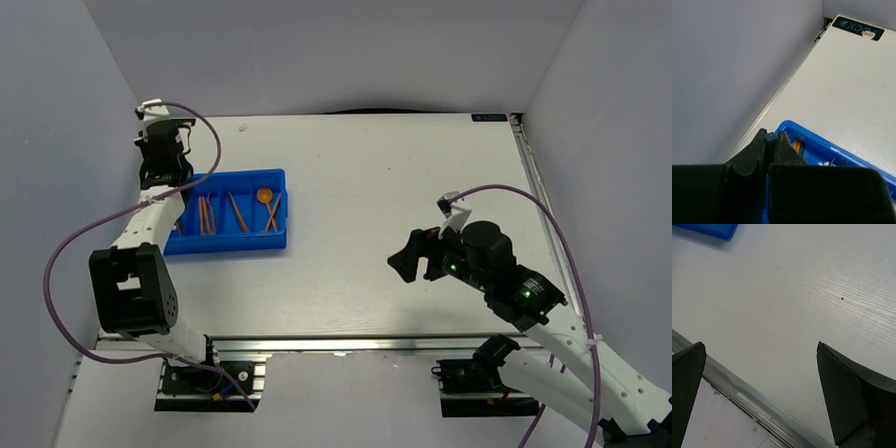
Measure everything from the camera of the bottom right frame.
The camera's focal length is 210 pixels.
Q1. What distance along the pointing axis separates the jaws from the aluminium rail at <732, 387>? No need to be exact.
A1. roughly 7 cm

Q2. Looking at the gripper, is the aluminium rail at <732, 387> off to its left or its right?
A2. left

